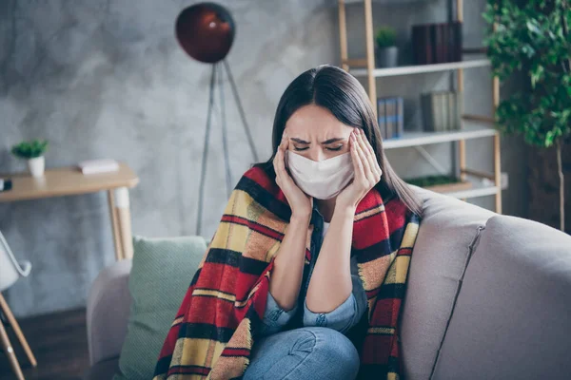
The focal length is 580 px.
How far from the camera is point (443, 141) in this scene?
320 centimetres

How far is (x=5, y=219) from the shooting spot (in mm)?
2963

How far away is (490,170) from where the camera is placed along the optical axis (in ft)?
11.9

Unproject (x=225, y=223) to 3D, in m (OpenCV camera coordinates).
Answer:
(-0.15, 0.09, 1.47)

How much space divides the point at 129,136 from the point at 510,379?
2470 mm

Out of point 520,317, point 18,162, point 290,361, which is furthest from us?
point 18,162

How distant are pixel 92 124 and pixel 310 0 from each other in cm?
135

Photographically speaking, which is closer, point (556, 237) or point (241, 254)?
point (556, 237)

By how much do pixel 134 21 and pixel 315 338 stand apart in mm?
2267

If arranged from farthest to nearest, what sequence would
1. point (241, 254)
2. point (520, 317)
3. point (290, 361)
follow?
point (241, 254), point (290, 361), point (520, 317)

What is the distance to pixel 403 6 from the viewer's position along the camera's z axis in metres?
3.31

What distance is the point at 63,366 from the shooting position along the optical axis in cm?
248

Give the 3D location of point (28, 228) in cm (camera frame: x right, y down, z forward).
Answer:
(-132, 20, 300)

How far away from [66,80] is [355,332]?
7.15 ft

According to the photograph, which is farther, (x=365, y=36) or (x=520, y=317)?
(x=365, y=36)

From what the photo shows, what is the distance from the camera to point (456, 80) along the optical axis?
3.45 metres

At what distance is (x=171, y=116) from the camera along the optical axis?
312cm

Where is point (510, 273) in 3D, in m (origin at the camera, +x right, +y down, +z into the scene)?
(0.42, 0.16, 1.09)

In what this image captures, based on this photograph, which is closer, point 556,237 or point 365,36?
point 556,237

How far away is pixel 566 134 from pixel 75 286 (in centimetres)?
262

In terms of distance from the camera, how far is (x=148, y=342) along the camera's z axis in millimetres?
1534

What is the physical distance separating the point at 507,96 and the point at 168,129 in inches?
79.1

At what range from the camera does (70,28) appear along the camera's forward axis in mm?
2904
